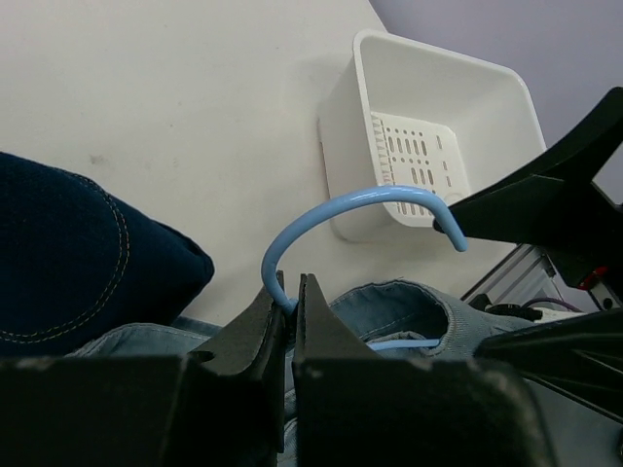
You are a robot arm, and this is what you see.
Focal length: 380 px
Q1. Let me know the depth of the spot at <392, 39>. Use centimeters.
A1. 53.4cm

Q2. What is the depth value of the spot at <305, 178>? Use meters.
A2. 0.605m

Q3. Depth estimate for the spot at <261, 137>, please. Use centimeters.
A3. 59.1cm

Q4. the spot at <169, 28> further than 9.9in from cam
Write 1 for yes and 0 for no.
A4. 1

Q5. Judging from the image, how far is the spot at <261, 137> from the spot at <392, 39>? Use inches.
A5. 9.3in

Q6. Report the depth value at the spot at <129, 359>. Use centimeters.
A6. 3.5cm

